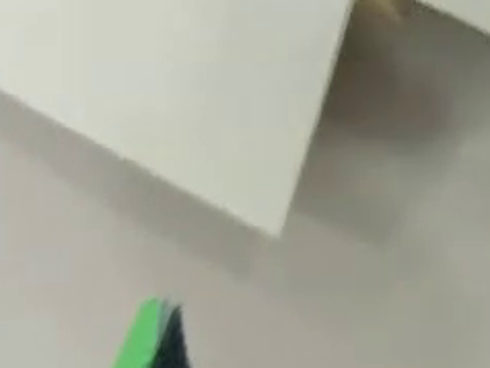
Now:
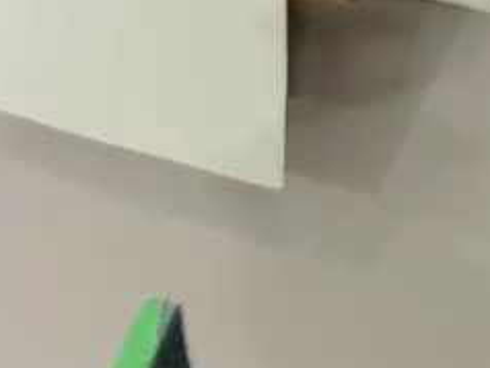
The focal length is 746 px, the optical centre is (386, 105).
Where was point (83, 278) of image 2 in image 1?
[3, 261]
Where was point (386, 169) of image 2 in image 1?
[402, 224]
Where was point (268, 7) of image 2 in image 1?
[326, 20]
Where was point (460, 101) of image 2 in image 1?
out of view
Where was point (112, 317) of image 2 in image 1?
[32, 314]
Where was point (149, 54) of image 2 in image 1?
[144, 34]
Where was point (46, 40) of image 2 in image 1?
out of view
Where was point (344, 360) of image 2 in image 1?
out of view
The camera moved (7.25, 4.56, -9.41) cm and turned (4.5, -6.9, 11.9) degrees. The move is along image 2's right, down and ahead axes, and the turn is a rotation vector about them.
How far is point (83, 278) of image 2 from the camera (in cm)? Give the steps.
In image 1: (3, 261)
Lens distortion: too large to triangulate
Estimated depth ≈ 55.7 cm
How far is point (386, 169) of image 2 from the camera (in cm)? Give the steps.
In image 1: (402, 224)
Lens distortion: small
Corrected for the turn = (402, 224) rotated by (-4.5, 6.9, -11.9) degrees = (524, 271)
Disparity in x = 524 - 386 = 138 px
Pixels from centre = 524 - 386 = 138 px
Depth = (focal length * move right - pixels from centre * move ahead) / disparity = (746 * 7.25 - 138 * (-9.41)) / 138 = (5408.5 - (-1298.58)) / 138 = 6707.08 / 138 = 48.6 cm
